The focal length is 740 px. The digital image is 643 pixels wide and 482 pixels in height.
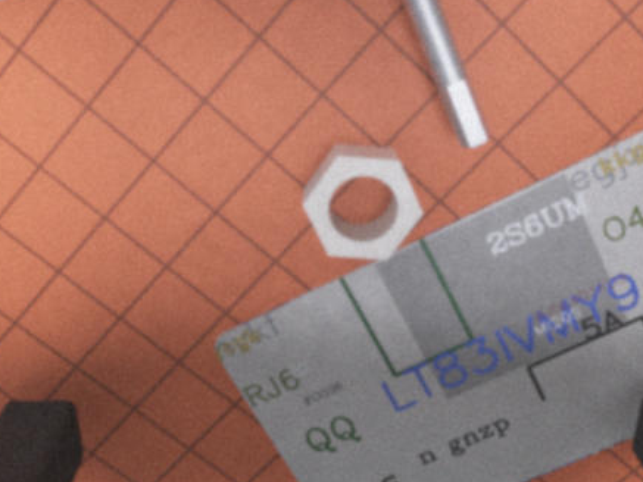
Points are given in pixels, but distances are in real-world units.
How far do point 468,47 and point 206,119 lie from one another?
42 mm

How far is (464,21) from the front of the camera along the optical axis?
0.371ft

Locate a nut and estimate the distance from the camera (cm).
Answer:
(371, 232), 11.9 cm

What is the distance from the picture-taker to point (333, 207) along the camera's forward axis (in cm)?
12.3

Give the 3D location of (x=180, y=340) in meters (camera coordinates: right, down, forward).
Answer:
(-0.025, 0.018, 0.131)

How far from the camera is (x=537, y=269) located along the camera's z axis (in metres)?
0.127

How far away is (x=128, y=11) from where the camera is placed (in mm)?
112

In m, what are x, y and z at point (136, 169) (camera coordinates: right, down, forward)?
(-0.030, -0.012, 0.120)

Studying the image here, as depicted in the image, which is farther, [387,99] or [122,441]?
[122,441]

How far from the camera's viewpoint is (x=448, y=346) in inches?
5.18

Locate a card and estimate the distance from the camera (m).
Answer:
(506,334), 0.131 m

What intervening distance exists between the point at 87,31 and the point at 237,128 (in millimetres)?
27

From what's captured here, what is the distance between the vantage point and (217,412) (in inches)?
5.38

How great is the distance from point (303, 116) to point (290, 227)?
1.9 cm

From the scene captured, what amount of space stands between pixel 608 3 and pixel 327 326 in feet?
0.224

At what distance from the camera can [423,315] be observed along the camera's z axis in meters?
0.129

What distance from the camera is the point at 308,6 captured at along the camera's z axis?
0.367 feet
